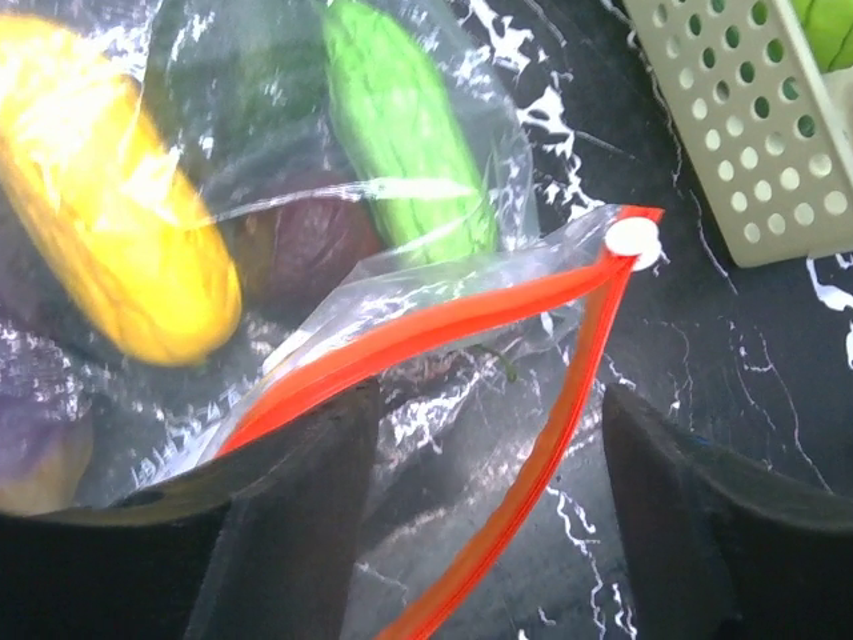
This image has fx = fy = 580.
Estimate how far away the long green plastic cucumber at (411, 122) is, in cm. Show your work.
True size ~ 4.0 cm
Edge pixels: (345, 149), (450, 107)
Size in the image = sqrt((450 - 345)**2 + (149 - 107)**2) = 113 px
Depth = focal length * true size / size in the image = 580 * 4.0 / 113 = 20.5 cm
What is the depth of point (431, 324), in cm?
12.9
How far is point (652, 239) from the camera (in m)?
0.18
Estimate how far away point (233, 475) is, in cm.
8.5
